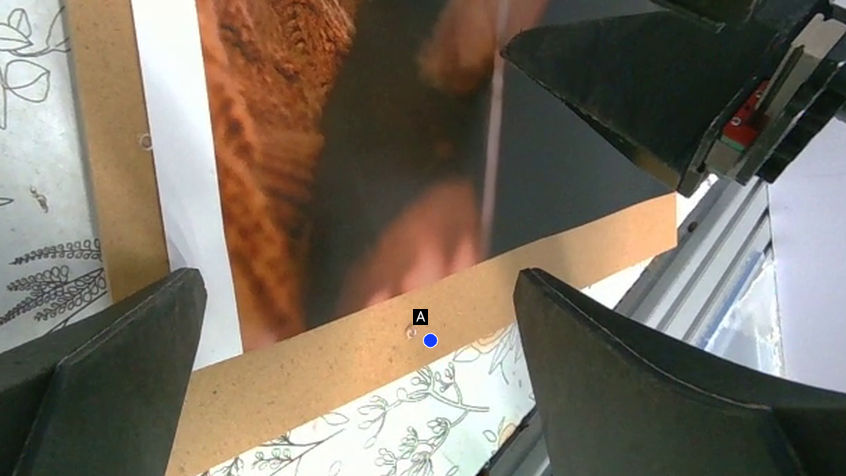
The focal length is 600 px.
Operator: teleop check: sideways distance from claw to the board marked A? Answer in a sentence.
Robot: My estimate is 24mm right.
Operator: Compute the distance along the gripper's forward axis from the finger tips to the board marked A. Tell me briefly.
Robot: Something like 18mm.
